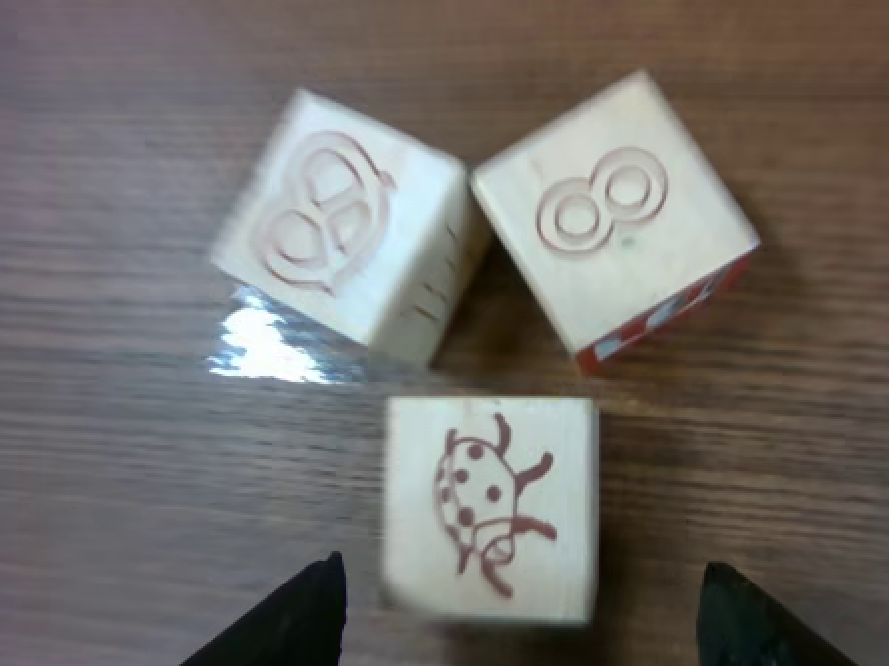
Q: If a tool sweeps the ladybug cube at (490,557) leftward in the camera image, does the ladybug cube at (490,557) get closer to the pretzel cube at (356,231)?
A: yes
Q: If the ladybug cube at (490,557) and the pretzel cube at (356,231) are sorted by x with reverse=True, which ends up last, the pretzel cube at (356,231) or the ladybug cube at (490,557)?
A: the pretzel cube
